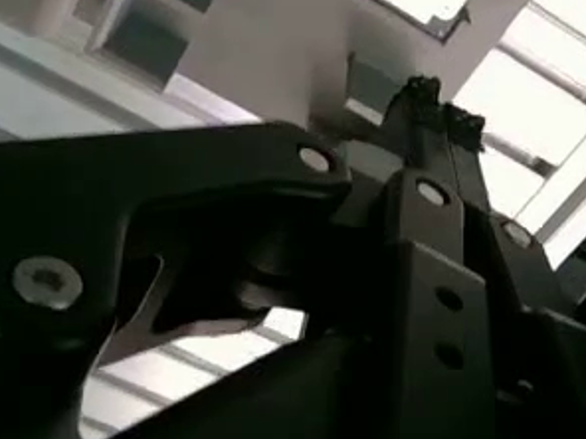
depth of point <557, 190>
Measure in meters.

0.362 m

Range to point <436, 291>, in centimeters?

9.3 cm

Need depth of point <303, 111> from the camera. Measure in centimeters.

34.6 cm

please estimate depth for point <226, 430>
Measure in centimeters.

7.2 cm

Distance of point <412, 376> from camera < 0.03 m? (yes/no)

No

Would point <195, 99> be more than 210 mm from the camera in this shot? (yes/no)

Yes

